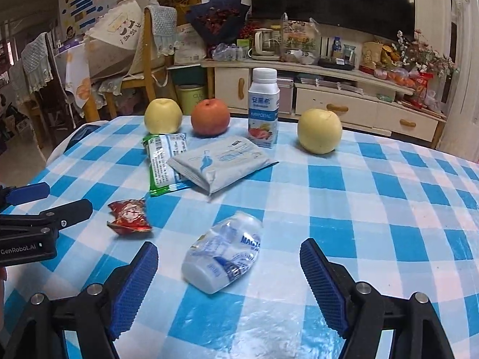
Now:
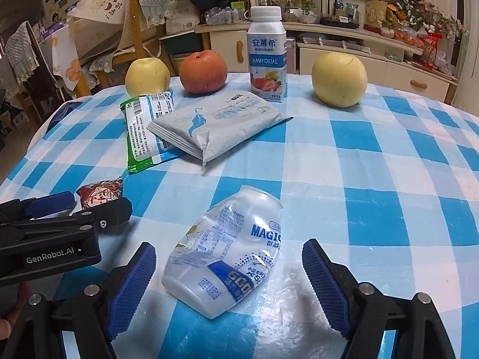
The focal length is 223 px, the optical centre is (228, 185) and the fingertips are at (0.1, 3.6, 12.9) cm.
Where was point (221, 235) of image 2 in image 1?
[221, 241]
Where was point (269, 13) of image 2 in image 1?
[266, 75]
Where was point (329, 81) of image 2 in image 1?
[309, 133]
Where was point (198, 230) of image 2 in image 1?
[205, 238]
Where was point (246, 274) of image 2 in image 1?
[236, 264]
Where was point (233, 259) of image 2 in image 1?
[228, 255]
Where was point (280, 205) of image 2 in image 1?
[261, 225]
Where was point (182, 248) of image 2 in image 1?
[195, 248]
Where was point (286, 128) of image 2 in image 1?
[272, 171]
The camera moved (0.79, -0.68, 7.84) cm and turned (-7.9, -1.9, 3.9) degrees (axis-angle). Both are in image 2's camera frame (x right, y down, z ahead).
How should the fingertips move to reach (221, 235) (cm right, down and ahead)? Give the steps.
In image 1: (221, 241)
Lens distortion: small
Without the rotation = (221, 241) rotated by (7.9, 1.9, -3.9) degrees = (231, 209)
Shift in y = 209 - 235 = -26 px
Pixels from centre = 209 - 185 = 24 px
Depth = (focal length · move down - pixels from centre · move ahead) / shift = (223 · (-0.68) - 24 · 7.84) / (-26) = (-151.64 - 188.16) / (-26) = -339.8 / (-26) = 13.1 cm
Right of the camera = (x - centre x) · depth / focal length = (221 - 228) · 13.1 / 223 = -0.4 cm
Down from the camera = (y - centre y) · depth / focal length = (235 - 185) · 13.1 / 223 = 2.9 cm
Offset = (right, down, depth) - fingertips = (-0.4, 2.9, 13.1) - (0.1, 3.6, 12.9) = (-0.5, -0.7, 0.2) cm
Between the fingers? yes
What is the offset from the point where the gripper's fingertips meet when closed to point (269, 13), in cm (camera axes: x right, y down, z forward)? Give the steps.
In image 1: (266, 75)
Lens distortion: too large to triangulate
Estimated depth ≈ 20.8 cm
Right of the camera ≈ 5.0 cm
Down from the camera ≈ -21.0 cm
Offset = (right, down, depth) - fingertips = (5.0, -21.0, 20.8) - (0.1, 3.6, 12.9) = (4.9, -24.6, 7.9) cm
Between the fingers? no
